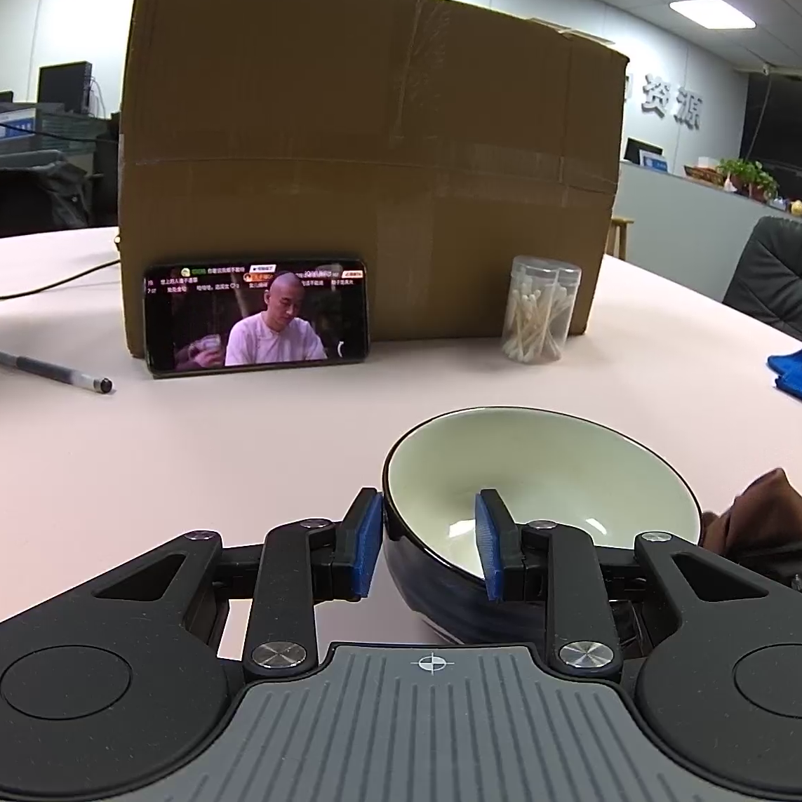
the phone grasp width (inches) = 3.1
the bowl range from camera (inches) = 8.0
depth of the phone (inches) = 13.8
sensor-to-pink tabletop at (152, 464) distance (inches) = 9.5
